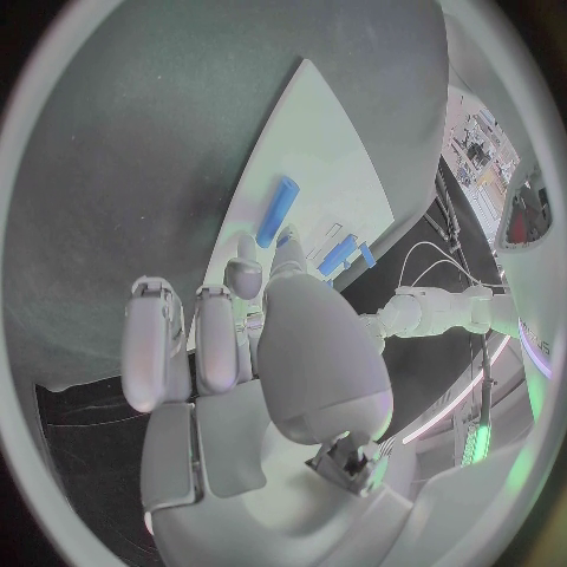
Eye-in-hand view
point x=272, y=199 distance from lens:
11.6 centimetres
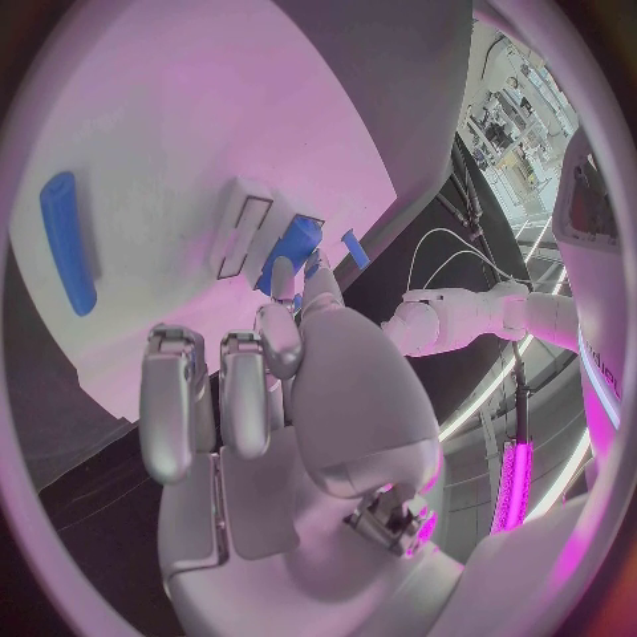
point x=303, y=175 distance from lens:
10.3 centimetres
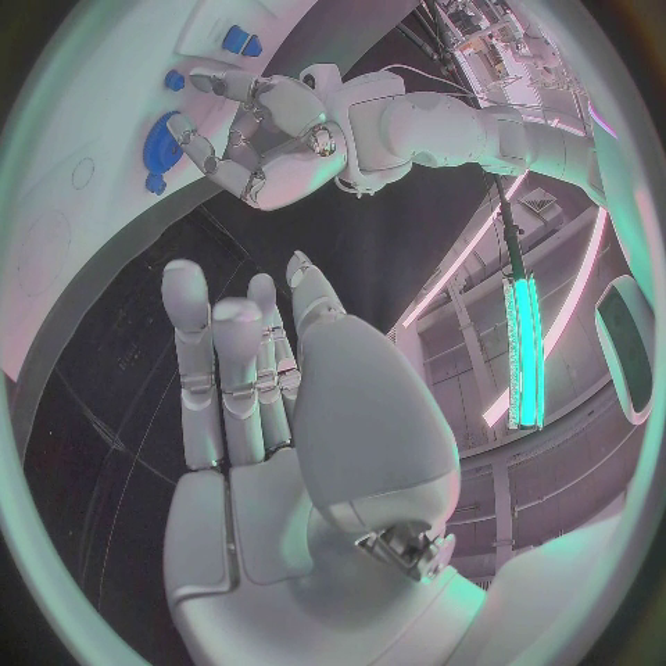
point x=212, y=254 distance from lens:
81.0 centimetres
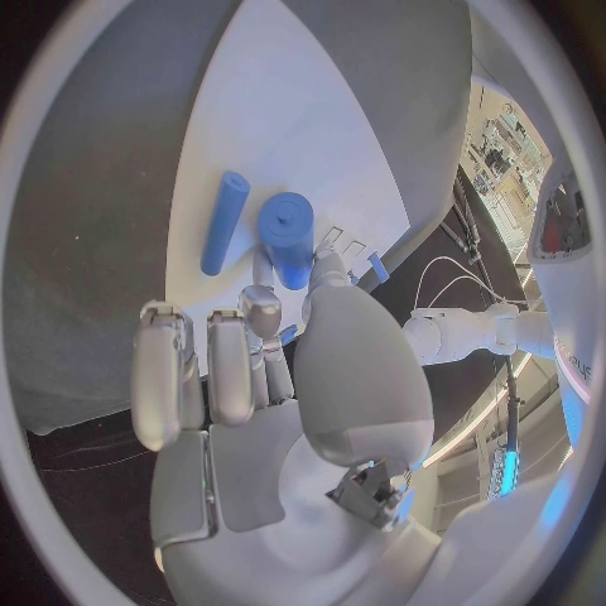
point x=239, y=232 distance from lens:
10.5 centimetres
